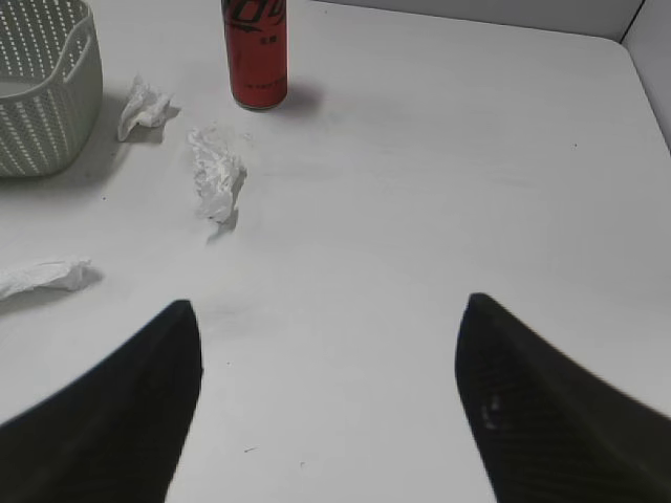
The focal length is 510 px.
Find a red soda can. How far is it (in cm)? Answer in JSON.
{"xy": [254, 53], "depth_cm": 43.8}
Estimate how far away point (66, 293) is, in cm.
35.2
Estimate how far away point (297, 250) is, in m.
0.385
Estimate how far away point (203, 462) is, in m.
0.289
